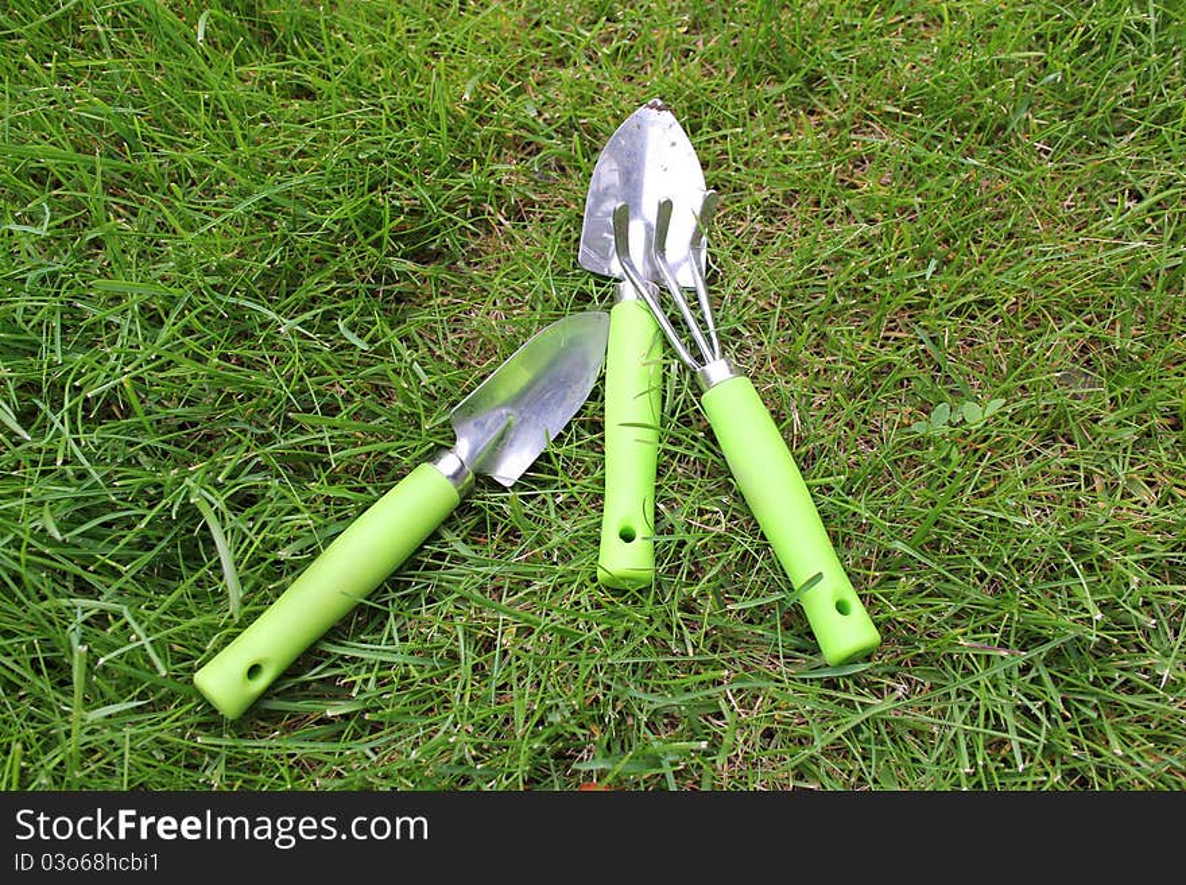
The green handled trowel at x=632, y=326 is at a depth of 59.5 cm.
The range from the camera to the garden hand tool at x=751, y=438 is 56.6 cm.
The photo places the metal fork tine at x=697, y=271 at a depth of 61.7 cm.
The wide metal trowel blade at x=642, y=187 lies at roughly 63.9 cm from the camera.
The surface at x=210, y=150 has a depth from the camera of 63.3 cm.
